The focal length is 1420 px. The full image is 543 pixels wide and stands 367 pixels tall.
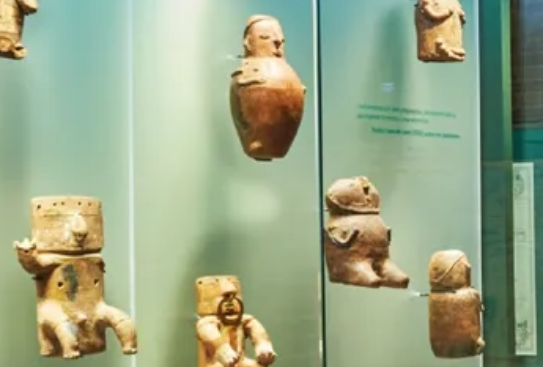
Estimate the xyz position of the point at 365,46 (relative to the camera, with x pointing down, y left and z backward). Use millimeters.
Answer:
(-338, -234, -3519)

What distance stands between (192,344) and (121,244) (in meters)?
0.28

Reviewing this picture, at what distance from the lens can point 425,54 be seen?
145 inches

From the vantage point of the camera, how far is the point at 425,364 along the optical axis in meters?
3.67

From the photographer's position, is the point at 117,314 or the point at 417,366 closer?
the point at 117,314

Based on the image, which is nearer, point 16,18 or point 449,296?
point 16,18

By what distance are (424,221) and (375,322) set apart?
1.17 feet

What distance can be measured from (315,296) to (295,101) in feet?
1.44

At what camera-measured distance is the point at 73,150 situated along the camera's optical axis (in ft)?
9.74

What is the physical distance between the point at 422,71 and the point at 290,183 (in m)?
0.65

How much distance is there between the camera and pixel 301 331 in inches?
125

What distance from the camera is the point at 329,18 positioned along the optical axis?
339 centimetres

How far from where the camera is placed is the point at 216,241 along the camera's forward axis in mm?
3157

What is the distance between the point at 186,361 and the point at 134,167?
44cm

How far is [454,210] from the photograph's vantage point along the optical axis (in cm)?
377

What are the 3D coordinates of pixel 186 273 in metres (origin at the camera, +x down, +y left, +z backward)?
(0.20, 0.19, -3.13)

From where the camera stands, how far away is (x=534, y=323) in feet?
13.0

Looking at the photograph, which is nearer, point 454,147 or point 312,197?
point 312,197

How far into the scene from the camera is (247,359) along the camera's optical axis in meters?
3.11

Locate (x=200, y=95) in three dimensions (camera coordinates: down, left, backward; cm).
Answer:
(-20, 16, -317)

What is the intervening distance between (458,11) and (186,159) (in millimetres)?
979
